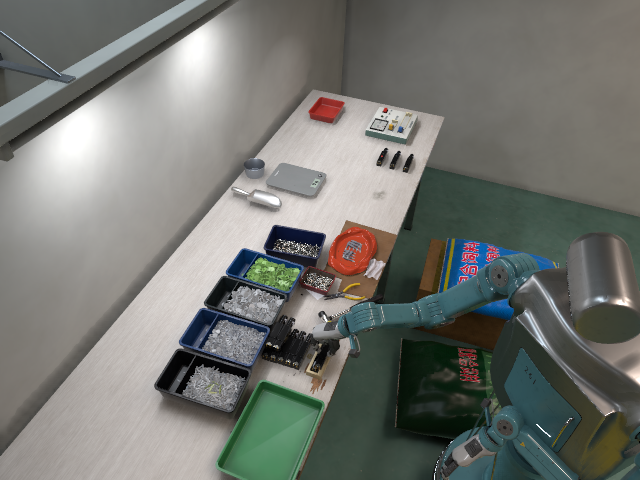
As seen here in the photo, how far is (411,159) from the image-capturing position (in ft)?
7.445

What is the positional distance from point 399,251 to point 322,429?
1.166m

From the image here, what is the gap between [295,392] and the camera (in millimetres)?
1410

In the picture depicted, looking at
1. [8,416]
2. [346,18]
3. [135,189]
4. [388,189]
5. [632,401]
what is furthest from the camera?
[346,18]

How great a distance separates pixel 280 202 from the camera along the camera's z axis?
2053 millimetres

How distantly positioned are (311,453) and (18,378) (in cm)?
116.7

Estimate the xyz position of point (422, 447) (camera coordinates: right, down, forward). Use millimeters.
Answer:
(422, 854, 2103)

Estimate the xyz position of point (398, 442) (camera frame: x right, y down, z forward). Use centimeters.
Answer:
(32.5, 83.8, 211.5)

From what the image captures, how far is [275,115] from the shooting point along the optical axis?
248.3 centimetres

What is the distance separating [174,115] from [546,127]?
233.6 centimetres

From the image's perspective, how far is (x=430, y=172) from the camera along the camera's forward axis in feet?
11.529

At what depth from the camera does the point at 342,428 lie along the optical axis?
7.059ft

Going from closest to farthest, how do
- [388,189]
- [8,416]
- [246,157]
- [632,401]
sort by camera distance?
1. [632,401]
2. [8,416]
3. [388,189]
4. [246,157]

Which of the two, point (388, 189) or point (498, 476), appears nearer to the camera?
point (498, 476)

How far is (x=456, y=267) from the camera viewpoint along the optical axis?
7.525ft

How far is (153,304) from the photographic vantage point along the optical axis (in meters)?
1.662

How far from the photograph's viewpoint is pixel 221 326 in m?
1.549

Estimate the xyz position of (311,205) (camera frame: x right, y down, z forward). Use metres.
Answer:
(-0.034, -0.139, 2.055)

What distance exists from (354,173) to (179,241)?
2.614ft

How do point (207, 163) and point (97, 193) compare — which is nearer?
point (97, 193)

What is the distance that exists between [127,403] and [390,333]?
4.637 feet

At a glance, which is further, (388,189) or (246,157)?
(246,157)

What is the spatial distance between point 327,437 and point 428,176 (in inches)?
77.88
